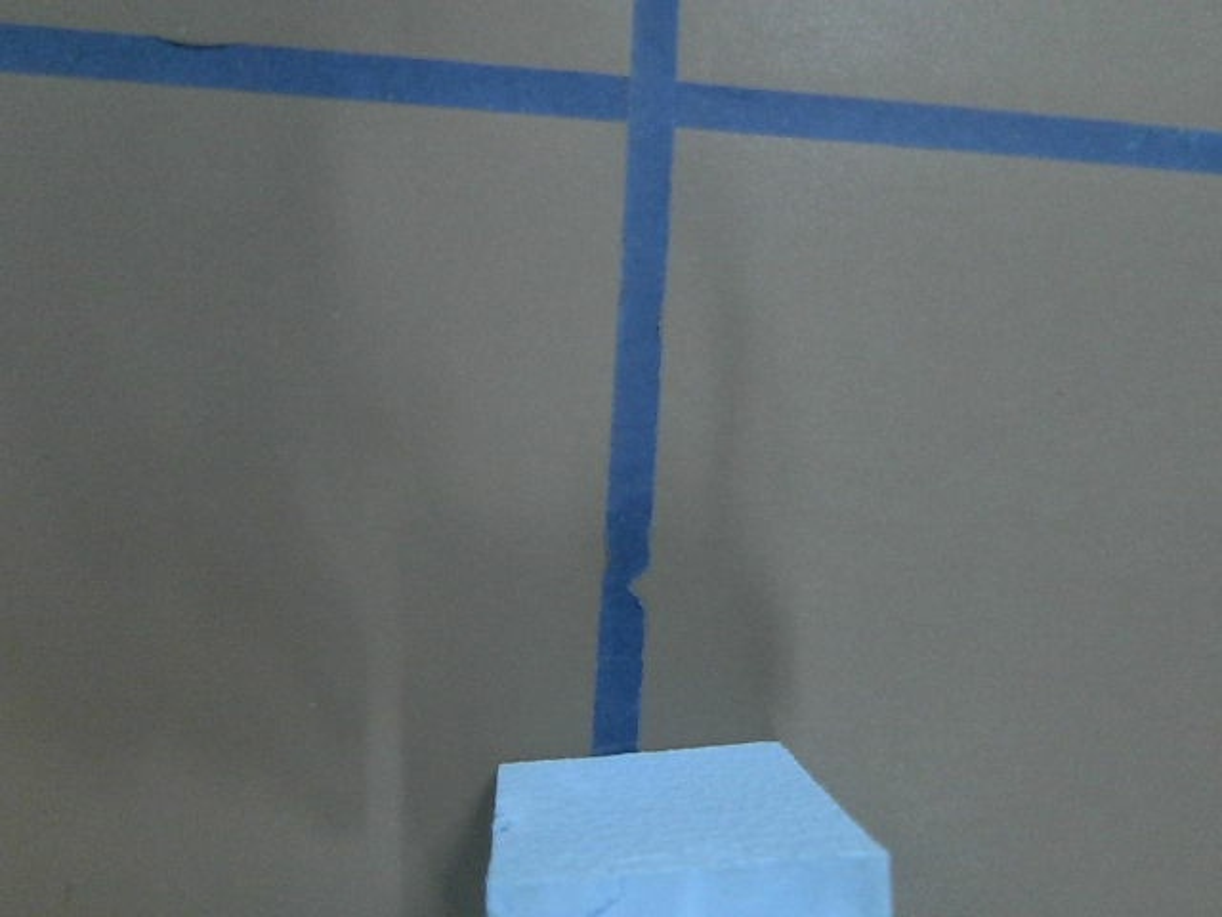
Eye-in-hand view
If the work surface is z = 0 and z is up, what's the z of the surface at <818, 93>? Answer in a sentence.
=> Its height is 0 millimeters.
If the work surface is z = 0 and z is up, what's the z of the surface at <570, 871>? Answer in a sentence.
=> It's 59 millimeters up.
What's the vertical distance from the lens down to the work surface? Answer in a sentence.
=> The camera is at 187 millimeters.
